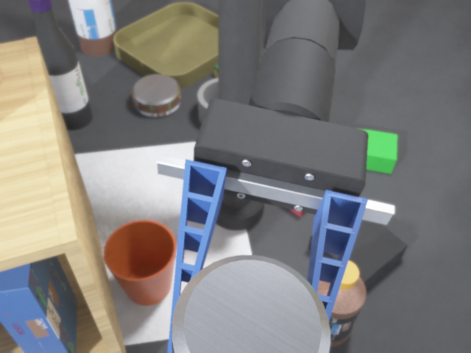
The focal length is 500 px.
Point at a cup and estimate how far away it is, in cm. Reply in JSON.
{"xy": [142, 259], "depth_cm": 67.2}
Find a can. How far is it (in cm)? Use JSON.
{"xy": [156, 95], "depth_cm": 87.0}
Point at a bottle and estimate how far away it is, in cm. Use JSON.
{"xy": [61, 67], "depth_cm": 76.6}
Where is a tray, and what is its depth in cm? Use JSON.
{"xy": [171, 43], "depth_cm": 102.9}
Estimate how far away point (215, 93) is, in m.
0.895
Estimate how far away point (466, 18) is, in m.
1.114
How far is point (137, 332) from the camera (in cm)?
62.4
